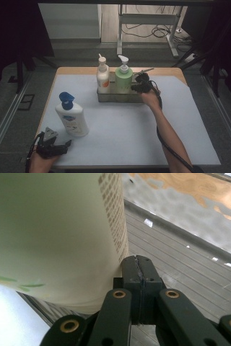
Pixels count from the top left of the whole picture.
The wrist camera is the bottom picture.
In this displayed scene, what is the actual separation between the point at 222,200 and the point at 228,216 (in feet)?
0.058

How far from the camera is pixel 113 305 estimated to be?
0.064 m

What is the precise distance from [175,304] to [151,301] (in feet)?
0.061

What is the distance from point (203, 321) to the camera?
0.054 metres

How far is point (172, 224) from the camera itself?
188 millimetres

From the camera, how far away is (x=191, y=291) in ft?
0.505

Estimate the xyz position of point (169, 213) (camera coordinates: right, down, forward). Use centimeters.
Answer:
(6.3, -5.5, 18.1)

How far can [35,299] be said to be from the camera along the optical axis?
17.1cm

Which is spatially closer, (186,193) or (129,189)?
(186,193)

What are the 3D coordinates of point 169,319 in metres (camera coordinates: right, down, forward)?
(0.021, 0.023, 0.060)

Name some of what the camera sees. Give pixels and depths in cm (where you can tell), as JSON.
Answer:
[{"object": "green pump bottle", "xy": [41, 234]}, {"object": "metal tray", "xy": [200, 262], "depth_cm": 16.4}]

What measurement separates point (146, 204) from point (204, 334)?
17.5 centimetres

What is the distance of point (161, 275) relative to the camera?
0.538 ft

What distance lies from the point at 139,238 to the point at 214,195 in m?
0.085

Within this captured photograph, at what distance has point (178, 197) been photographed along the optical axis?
15.6 centimetres

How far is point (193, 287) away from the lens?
155mm

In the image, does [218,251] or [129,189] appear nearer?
[218,251]
